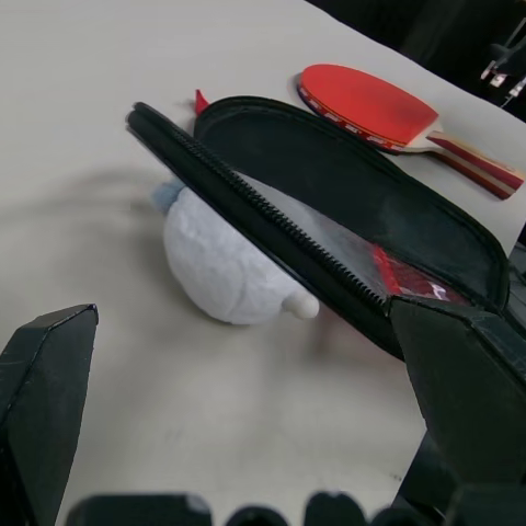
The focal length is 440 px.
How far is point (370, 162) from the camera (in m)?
0.353
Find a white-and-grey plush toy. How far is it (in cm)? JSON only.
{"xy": [224, 273], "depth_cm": 18.6}
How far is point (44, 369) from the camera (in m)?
0.072
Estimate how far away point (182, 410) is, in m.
0.185
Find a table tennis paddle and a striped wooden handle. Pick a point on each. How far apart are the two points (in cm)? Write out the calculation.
Table tennis paddle: at (393, 106), depth: about 44.7 cm
Striped wooden handle: at (501, 180), depth: about 40.8 cm
Offset in the image plane: about 12.0 cm
Depth offset = 44.7 - 40.8 = 3.9 cm
Distance = sqrt(offset in the image plane^2 + depth offset^2) = sqrt(12.0^2 + 3.9^2) = 12.6 cm
